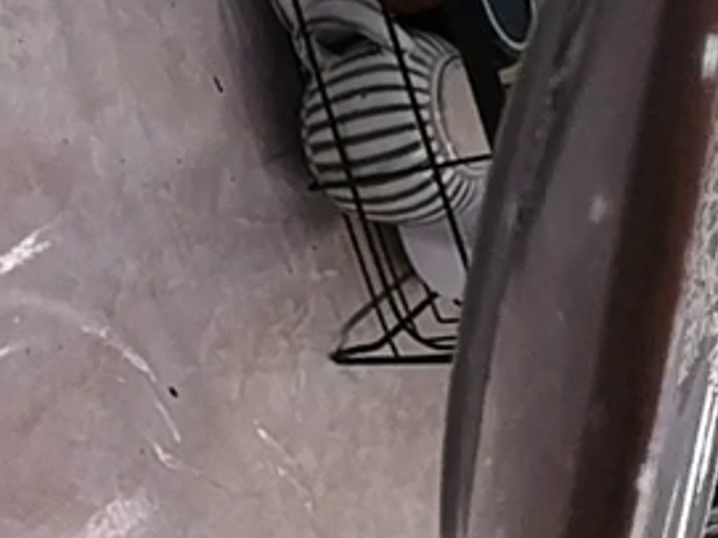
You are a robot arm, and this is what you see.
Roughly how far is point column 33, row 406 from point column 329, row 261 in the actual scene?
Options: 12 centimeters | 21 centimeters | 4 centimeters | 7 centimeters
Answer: 21 centimeters
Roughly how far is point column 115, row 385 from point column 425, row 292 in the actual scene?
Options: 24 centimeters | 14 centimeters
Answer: 24 centimeters
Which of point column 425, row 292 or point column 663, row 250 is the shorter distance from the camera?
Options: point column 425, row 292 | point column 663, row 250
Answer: point column 663, row 250
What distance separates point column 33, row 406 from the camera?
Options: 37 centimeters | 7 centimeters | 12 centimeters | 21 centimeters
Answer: 37 centimeters
